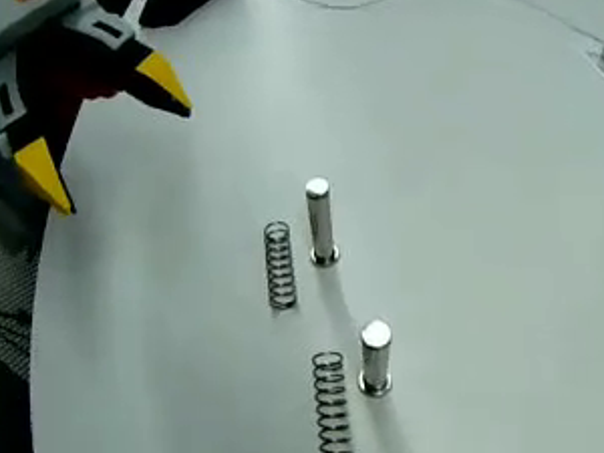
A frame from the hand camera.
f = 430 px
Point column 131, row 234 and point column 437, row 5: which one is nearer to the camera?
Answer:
point column 131, row 234
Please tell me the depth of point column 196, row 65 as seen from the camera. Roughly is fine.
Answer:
roughly 431 mm
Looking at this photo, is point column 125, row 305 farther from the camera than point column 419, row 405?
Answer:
yep
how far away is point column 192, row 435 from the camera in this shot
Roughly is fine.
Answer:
roughly 196 mm
